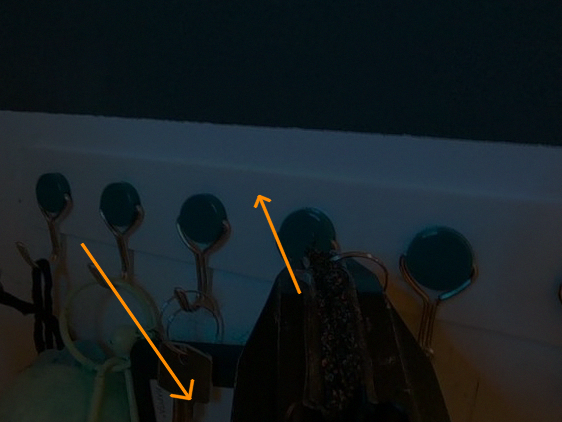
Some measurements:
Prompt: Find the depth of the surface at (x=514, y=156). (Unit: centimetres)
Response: Looks like 11.4 centimetres.

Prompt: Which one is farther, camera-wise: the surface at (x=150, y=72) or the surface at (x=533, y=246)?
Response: The surface at (x=150, y=72) is more distant.

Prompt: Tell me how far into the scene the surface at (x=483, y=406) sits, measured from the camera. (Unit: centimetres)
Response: It's about 12.4 centimetres away.

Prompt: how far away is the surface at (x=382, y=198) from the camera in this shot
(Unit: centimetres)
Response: Roughly 12.9 centimetres from the viewpoint.

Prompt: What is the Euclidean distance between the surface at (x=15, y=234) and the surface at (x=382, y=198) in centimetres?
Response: Close to 18.0 centimetres.

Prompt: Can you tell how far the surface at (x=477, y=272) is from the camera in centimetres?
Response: The depth is 11.8 centimetres.

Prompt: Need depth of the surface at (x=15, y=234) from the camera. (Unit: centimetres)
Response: Close to 20.3 centimetres.

